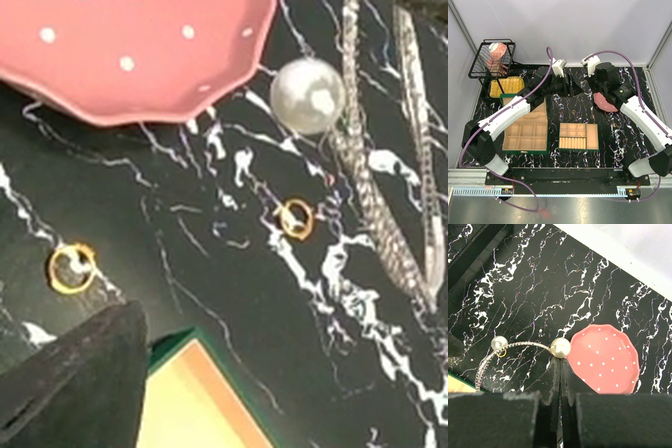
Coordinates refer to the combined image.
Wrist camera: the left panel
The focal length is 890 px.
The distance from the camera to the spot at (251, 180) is 48.9 centimeters.
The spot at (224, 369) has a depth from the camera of 42.5 centimeters.
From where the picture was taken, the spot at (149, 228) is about 44.9 centimeters away.
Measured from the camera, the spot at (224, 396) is 43.0 centimeters away.
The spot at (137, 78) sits 45.5 centimeters from the camera.
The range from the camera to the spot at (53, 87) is 42.6 centimeters.
